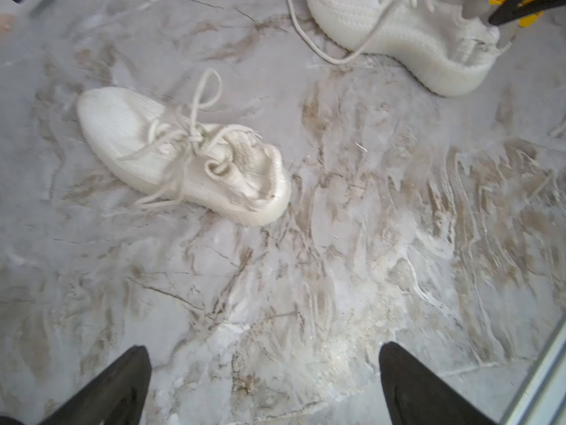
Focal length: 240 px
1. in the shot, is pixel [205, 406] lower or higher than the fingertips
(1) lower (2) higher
1
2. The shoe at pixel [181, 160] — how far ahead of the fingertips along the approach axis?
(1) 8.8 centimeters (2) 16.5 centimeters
2
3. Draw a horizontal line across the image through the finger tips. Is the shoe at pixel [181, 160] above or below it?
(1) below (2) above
2
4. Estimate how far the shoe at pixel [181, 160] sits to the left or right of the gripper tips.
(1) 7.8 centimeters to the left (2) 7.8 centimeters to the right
1
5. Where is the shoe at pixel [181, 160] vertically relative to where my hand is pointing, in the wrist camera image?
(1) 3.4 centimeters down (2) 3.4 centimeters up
2
